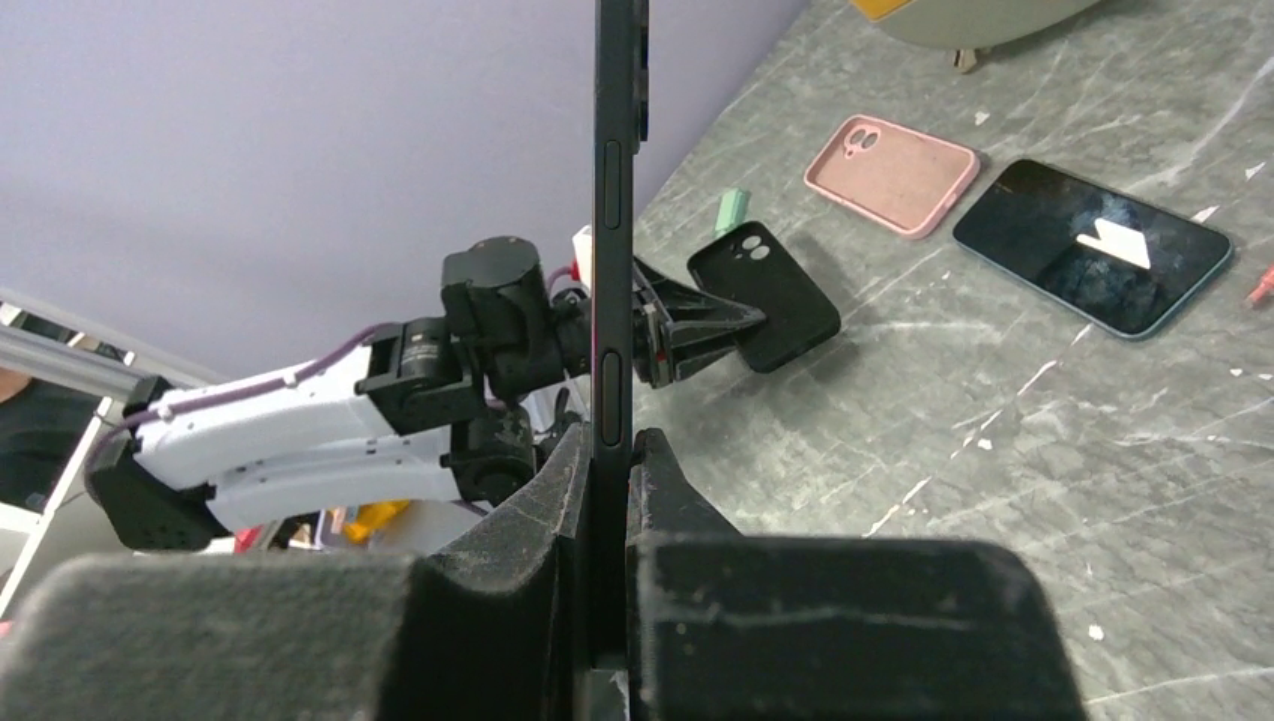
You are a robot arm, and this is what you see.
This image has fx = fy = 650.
The width across the pink case works out to 80 mm.
The estimate for the length of the phone near (1098, 248) is 145 mm.
The estimated width of the phone near (1098, 248) is 75 mm.
In this image, the depth of the phone near (1098, 248) is roughly 382 mm.
